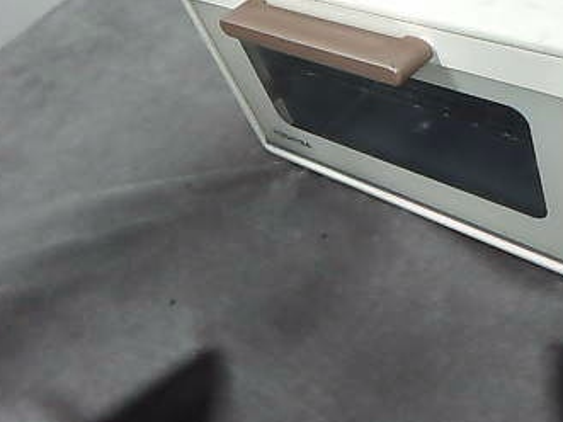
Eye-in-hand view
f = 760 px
> how far is the handle @ (366, 53) in front of gripper along the direction its pointing
Answer in a sentence.
Ignoring sideways offset, the handle @ (366, 53) is ahead of the fingertips along the tool axis by 279 millimeters.
> My fingers vs the handle @ (366, 53): how far apart, left to right? Answer in a sentence.
Measured left/right from the fingertips, the handle @ (366, 53) sits 9 millimeters left.
